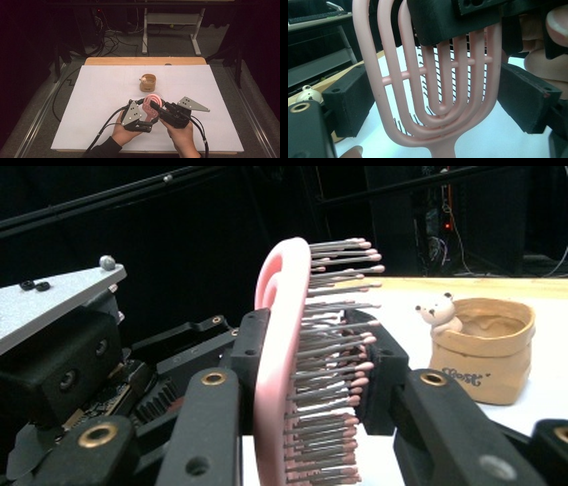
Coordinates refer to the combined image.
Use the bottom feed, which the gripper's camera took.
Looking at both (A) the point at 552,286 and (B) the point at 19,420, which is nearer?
(B) the point at 19,420

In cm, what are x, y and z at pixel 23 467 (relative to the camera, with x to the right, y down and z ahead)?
(-9.9, 5.4, 11.1)

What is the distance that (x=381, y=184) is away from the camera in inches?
54.68

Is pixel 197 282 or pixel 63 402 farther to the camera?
pixel 197 282

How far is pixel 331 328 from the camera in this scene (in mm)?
92

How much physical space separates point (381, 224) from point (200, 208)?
851 millimetres

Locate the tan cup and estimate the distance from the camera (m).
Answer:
(485, 351), 0.235 m

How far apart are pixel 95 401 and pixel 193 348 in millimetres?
50

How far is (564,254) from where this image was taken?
136.0 centimetres

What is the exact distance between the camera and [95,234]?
96.6 centimetres

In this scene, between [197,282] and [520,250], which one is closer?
[197,282]

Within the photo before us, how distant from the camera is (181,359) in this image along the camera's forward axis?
14.9 cm

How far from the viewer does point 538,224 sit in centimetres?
137.7

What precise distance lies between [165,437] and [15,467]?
0.091 metres

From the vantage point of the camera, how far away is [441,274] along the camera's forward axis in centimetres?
179.4

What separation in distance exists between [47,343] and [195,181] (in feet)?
3.798

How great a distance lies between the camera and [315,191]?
1.434m

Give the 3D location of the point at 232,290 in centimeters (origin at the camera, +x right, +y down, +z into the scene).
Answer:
(-23.5, -16.3, 134.6)
